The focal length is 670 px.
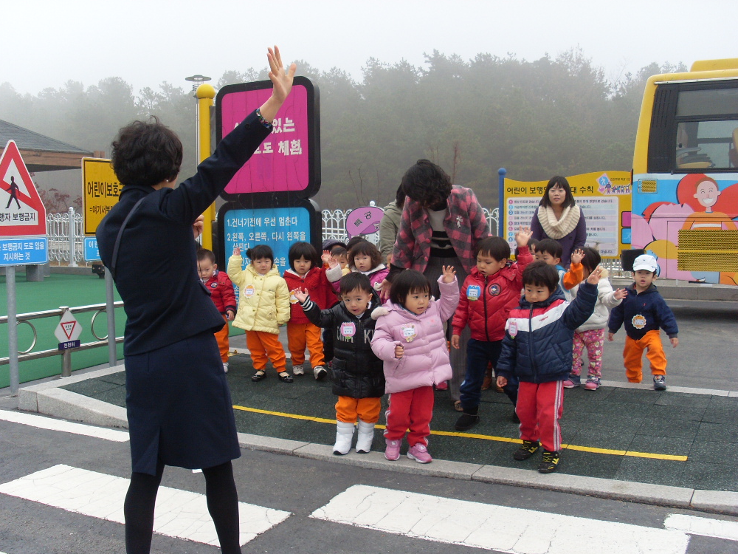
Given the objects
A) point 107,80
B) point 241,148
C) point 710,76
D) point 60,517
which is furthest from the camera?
point 107,80

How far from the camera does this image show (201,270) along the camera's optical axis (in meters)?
6.60

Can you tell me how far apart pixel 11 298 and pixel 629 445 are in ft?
17.8

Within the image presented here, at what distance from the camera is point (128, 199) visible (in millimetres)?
2573

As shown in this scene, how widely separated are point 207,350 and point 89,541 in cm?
152

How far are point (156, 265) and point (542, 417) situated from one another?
8.61 ft

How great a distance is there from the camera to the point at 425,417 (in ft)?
14.4

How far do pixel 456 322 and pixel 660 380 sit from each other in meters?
2.03

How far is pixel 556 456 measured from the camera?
4.14 metres

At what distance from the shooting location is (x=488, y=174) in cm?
3204

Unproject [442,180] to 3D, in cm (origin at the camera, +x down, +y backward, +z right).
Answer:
(-71, -496, 54)

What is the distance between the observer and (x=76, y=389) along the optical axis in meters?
6.19

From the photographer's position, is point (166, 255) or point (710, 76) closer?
point (166, 255)

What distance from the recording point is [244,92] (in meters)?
7.34

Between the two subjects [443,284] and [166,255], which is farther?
[443,284]

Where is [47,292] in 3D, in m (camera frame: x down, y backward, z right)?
(0.38, -15.91, -7.61)

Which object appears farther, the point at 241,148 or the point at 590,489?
the point at 590,489

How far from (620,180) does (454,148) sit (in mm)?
22165

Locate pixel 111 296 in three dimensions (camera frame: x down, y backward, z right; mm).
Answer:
(207, -7089, -2724)

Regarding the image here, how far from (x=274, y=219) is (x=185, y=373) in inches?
188

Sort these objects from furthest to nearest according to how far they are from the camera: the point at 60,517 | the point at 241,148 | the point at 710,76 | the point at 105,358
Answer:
the point at 710,76 → the point at 105,358 → the point at 60,517 → the point at 241,148

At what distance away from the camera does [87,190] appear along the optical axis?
715cm

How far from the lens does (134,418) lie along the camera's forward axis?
2.64 m
